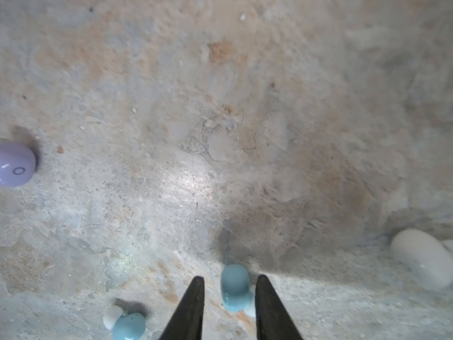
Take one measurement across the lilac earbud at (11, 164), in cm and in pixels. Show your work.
Physical size: about 2.1 cm
Edge pixels: (8, 187), (15, 141)
Apparent size = sqrt((15 - 8)^2 + (187 - 141)^2) = 47 px
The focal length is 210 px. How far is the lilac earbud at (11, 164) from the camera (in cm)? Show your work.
Depth = focal length * physical size / apparent size = 210 * 2.1 / 47 = 9.4 cm
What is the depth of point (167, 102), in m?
0.082
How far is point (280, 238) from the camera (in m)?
0.095
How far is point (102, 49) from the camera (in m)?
0.080
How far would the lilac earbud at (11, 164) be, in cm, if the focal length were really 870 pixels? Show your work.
Depth = focal length * physical size / apparent size = 870 * 2.1 / 47 = 38.9 cm
